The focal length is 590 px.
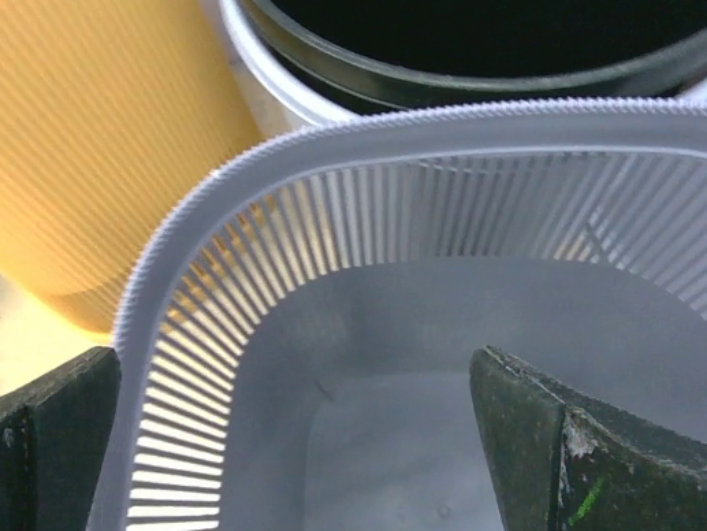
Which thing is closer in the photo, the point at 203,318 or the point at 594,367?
the point at 203,318

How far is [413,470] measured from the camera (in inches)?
17.24

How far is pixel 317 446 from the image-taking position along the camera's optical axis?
44.7 centimetres

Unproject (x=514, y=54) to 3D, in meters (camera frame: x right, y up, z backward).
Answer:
(0.110, 0.145, -0.425)

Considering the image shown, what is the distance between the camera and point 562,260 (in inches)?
10.94

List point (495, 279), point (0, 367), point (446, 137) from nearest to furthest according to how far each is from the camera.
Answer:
point (446, 137), point (495, 279), point (0, 367)

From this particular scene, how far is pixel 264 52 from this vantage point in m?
0.248

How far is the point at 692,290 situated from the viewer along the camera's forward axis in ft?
0.841

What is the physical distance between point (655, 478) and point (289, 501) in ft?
1.286

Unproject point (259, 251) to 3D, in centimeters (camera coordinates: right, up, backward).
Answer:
(-3.8, 0.5, -23.2)

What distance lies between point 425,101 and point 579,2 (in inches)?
8.79

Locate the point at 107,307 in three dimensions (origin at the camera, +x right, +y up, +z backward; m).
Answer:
(-0.186, -0.031, -0.430)

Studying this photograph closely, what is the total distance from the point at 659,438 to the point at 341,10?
0.333 m

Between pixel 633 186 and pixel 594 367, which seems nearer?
pixel 633 186

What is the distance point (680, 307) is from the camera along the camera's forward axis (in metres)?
0.269

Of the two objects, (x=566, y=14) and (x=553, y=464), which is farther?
(x=566, y=14)

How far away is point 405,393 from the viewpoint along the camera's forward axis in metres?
0.460

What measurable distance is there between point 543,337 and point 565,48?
19.0cm

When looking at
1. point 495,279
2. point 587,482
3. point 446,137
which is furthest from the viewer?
point 495,279

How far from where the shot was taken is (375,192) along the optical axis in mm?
229

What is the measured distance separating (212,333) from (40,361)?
34.4 cm

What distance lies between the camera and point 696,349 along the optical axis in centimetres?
27.5

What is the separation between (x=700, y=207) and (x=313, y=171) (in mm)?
138
